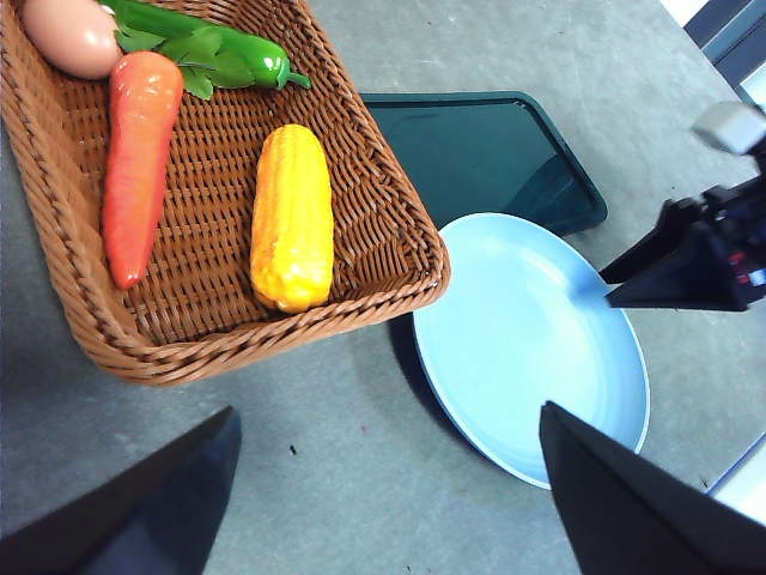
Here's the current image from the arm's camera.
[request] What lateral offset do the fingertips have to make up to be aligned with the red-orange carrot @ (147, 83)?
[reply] left by 13.4 centimeters
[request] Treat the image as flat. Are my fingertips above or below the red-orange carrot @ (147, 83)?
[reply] below
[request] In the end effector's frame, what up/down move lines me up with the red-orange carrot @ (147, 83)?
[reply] up by 7.1 centimeters
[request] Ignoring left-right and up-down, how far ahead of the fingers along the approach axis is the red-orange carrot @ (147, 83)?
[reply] approximately 21.3 centimeters
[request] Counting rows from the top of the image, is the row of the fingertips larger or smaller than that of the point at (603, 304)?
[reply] larger
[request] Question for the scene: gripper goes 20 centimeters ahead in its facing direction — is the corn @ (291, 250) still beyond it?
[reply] no
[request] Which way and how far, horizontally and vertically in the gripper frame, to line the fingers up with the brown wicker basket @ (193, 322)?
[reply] left by 10.5 centimeters; down by 4.6 centimeters
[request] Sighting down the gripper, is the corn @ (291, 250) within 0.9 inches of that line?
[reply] no
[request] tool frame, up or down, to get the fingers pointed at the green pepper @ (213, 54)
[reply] up
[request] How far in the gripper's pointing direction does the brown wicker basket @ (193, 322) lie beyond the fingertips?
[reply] approximately 15.6 centimeters
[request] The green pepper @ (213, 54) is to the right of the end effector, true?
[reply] no
